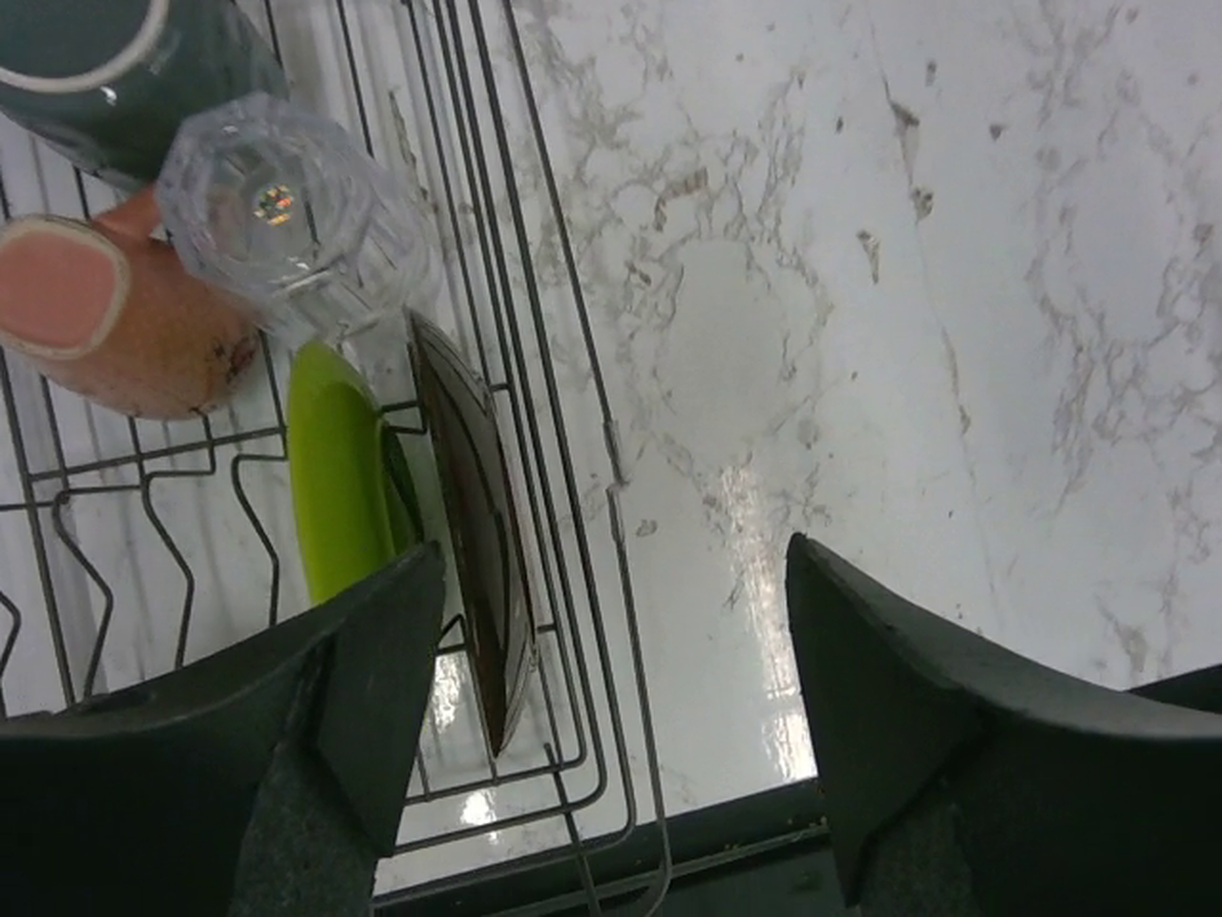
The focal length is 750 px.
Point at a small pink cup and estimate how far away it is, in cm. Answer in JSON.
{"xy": [104, 306], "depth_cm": 22.9}
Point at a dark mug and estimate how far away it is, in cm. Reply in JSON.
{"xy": [104, 77], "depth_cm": 23.0}
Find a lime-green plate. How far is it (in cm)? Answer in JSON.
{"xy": [354, 495], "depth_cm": 21.2}
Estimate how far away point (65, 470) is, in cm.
32.7
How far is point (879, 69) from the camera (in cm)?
37.7
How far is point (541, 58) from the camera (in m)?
0.357
